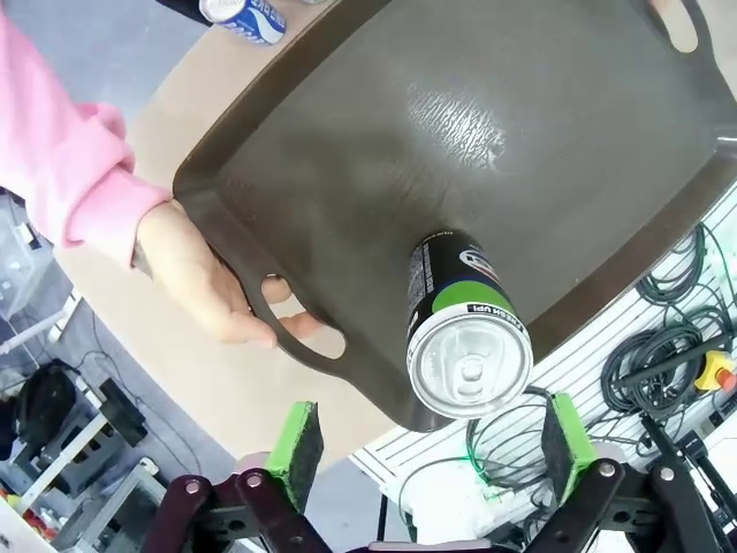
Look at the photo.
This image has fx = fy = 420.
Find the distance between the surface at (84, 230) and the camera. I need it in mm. It's about 221 mm away.
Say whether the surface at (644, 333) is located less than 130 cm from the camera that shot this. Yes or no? yes
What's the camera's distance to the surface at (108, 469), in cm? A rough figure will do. It's about 193 cm away.
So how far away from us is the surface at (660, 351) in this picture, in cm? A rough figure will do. Roughly 65 cm.
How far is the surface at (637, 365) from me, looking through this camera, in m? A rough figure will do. Somewhere near 0.66 m.
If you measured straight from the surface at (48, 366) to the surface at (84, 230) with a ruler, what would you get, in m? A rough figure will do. Around 2.23 m, point to point.
